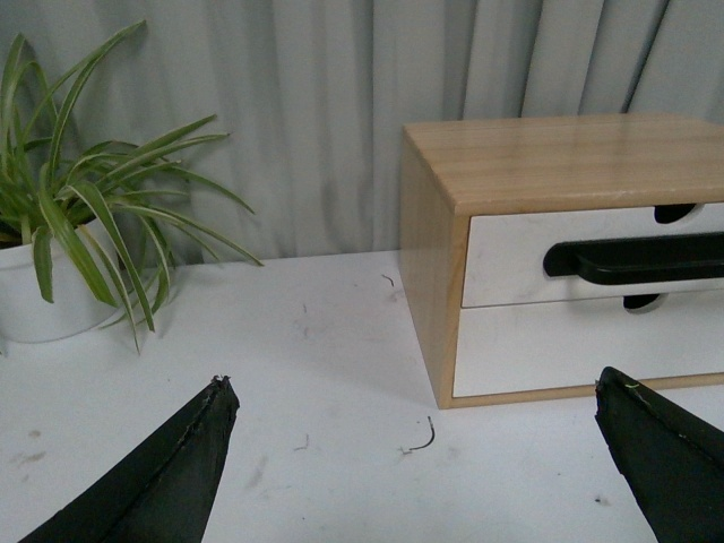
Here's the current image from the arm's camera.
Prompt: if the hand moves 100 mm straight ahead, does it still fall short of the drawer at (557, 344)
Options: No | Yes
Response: Yes

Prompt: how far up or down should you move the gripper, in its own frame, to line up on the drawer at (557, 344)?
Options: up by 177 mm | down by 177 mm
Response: down by 177 mm

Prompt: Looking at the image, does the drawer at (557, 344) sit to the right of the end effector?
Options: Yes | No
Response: Yes

